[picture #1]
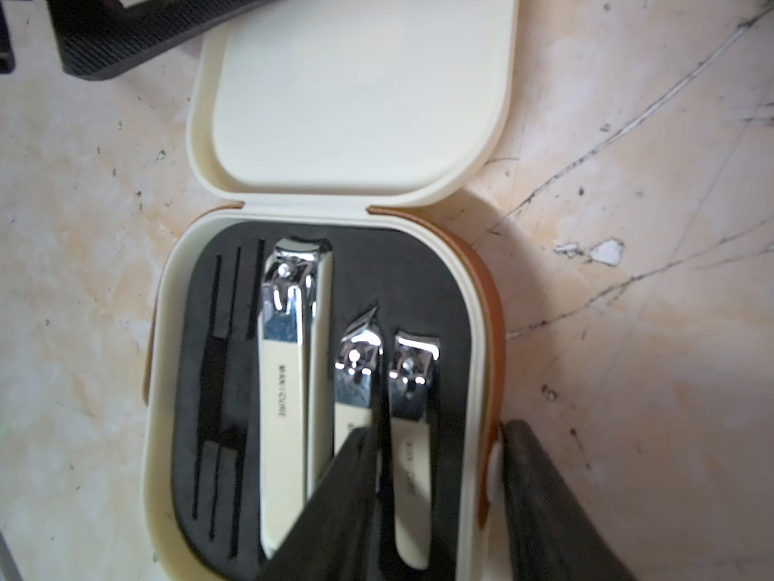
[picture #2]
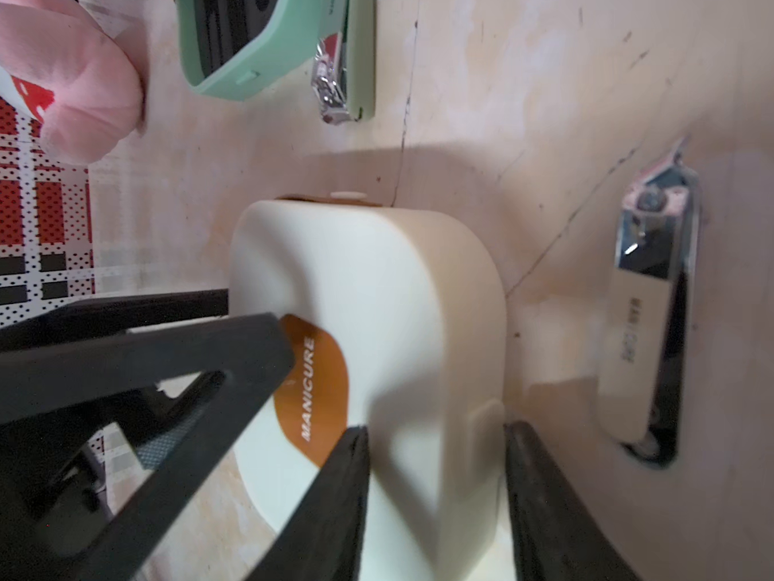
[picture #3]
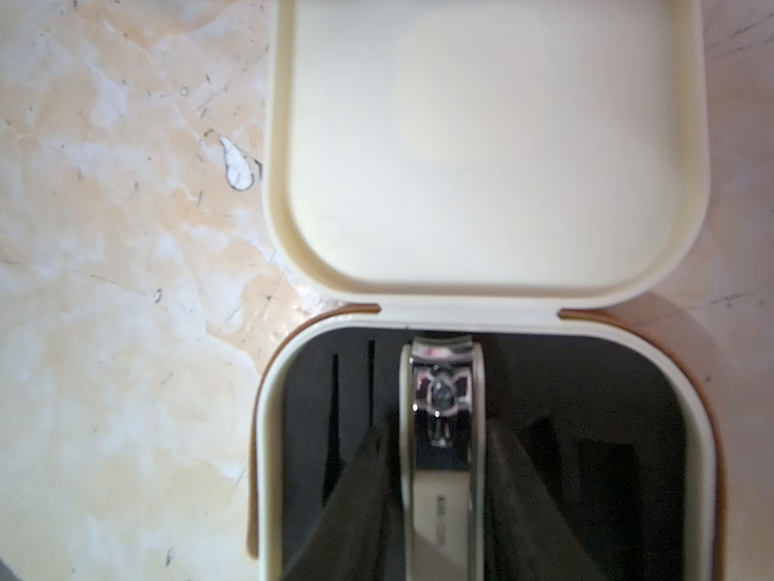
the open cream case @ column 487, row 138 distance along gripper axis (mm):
41
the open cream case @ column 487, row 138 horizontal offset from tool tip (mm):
15 right
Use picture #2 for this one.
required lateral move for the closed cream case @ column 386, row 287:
left
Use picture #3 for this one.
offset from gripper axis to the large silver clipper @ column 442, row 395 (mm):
2 right and 16 up
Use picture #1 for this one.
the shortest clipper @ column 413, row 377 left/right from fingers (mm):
4 left
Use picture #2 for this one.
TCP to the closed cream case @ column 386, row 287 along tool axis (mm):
15
